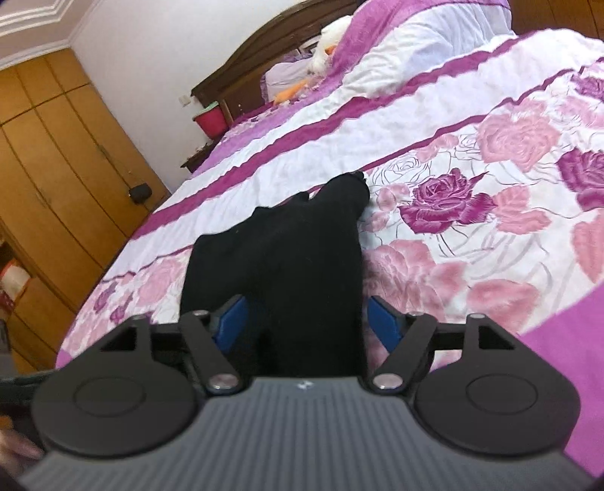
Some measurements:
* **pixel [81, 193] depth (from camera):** 174.7 centimeters
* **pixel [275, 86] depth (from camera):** 183.7 centimeters
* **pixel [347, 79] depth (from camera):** 78.9 centimeters
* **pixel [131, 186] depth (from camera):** 227.9 centimeters
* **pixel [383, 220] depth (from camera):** 26.7 centimeters
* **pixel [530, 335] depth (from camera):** 11.5 centimeters
